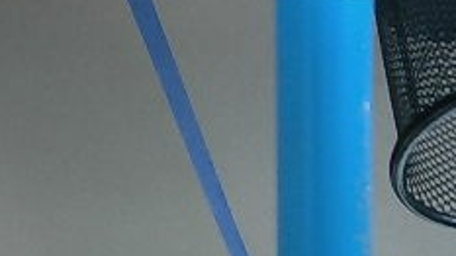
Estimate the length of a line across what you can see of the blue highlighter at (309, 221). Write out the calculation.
Physical size ≈ 1.3 cm
Edge pixels: (276, 221), (370, 221)
Apparent size = 370 − 276 = 94 px
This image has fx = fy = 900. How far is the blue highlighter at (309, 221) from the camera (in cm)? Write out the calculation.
Distance = focal length × physical size / apparent size = 900 × 1.3 / 94 = 12.4 cm
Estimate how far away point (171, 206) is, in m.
0.491
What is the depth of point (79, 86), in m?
0.416
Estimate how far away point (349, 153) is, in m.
0.120
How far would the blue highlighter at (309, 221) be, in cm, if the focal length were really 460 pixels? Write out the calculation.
Distance = focal length × physical size / apparent size = 460 × 1.3 / 94 = 6.4 cm
